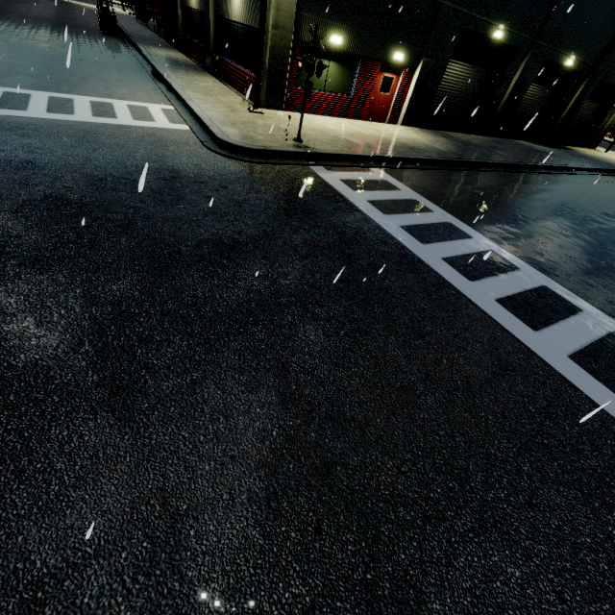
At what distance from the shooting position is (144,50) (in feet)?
60.8

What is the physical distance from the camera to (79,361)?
10.6 ft

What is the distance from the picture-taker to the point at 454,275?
619cm

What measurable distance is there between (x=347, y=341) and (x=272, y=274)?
1.70m

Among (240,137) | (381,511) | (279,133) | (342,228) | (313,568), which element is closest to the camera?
(313,568)

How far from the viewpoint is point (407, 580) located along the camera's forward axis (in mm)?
2418

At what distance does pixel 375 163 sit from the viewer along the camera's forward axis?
10.9 metres

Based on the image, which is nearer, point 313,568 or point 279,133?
point 313,568

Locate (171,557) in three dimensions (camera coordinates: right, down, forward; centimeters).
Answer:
(-99, 183, 225)

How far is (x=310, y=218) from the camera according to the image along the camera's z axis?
6809 mm

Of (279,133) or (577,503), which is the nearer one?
(577,503)

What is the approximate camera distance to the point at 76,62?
1369cm

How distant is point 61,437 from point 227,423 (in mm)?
1401

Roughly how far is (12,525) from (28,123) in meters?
9.48

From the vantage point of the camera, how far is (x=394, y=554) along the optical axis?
253 centimetres

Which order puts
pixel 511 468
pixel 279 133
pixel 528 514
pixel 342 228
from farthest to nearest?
1. pixel 279 133
2. pixel 342 228
3. pixel 511 468
4. pixel 528 514

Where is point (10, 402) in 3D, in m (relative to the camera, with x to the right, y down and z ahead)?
(-2.72, 0.86, 2.81)

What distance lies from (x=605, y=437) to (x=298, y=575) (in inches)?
163

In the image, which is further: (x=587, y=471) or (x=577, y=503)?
(x=587, y=471)

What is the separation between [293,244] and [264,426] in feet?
11.9

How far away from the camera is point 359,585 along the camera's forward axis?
2.34 metres

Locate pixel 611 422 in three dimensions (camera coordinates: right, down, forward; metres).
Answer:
(4.04, 1.53, 4.09)

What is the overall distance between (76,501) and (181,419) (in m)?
0.93
